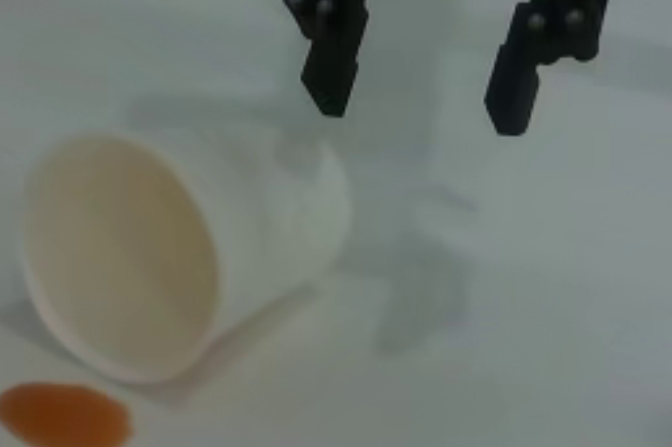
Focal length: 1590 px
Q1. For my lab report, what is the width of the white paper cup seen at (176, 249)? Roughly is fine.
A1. approx. 7 cm

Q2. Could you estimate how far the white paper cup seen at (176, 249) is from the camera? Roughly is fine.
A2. approx. 46 cm

